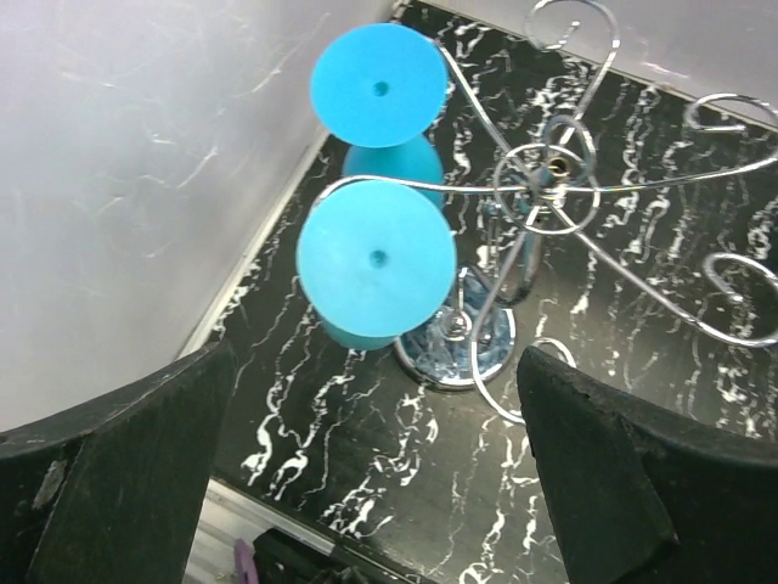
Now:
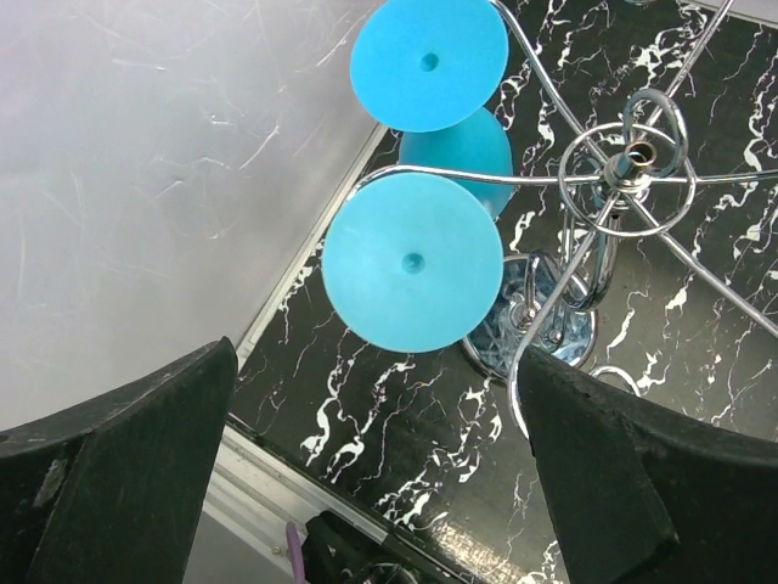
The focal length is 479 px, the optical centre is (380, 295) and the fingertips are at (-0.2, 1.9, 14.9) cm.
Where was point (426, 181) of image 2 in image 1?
[386, 187]
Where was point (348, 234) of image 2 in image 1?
[320, 234]
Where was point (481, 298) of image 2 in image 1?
[436, 293]
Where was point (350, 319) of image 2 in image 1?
[324, 309]
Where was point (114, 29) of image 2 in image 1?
[65, 44]
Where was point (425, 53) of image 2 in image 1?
[376, 81]
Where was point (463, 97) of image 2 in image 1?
[411, 119]
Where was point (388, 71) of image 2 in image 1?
[345, 95]
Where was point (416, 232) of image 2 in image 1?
[380, 232]
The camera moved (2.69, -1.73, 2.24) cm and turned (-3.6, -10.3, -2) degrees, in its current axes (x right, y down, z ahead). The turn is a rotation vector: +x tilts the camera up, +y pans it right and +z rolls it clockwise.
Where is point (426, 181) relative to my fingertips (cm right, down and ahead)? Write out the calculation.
Match in image 1: (386, 187)
Lens distortion: small
Corrected for the turn = (386, 187) rotated by (3.6, 10.3, 2) degrees = (479, 154)
Parallax in x = 479 − 426 = 53 px
Pixels from centre = 479 − 380 = 99 px
Depth = (focal length × move right − pixels from centre × move ahead) ÷ parallax = (479 × 2.69 − 99 × 2.24) ÷ 53 = (1288.51 − 221.76) ÷ 53 = 1066.75 ÷ 53 = 20.1 cm
Right of the camera = (x − centre x) × depth ÷ focal length = (426 − 380) × 20.1 ÷ 479 = 1.9 cm
Down from the camera = (y − centre y) × depth ÷ focal length = (181 − 295) × 20.1 ÷ 479 = -4.8 cm
Offset = (right, down, depth) − fingertips = (1.9, -4.8, 20.1) − (-0.2, 1.9, 14.9) = (2.1, -6.7, 5.2) cm
Between the fingers? no
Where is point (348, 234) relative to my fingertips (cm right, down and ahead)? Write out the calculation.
Match in image 1: (320, 234)
Lens distortion: small
Corrected for the turn = (320, 234) rotated by (3.6, 10.3, 2) degrees = (409, 203)
Parallax in x = 409 − 348 = 61 px
Pixels from centre = 409 − 380 = 29 px
Depth = (focal length × move right − pixels from centre × move ahead) ÷ parallax = (479 × 2.69 − 29 × 2.24) ÷ 61 = (1288.51 − 64.96) ÷ 61 = 1223.55 ÷ 61 = 20.1 cm
Right of the camera = (x − centre x) × depth ÷ focal length = (348 − 380) × 20.1 ÷ 479 = -1.3 cm
Down from the camera = (y − centre y) × depth ÷ focal length = (234 − 295) × 20.1 ÷ 479 = -2.6 cm
Offset = (right, down, depth) − fingertips = (-1.3, -2.6, 20.1) − (-0.2, 1.9, 14.9) = (-1.1, -4.5, 5.2) cm
Between the fingers? no
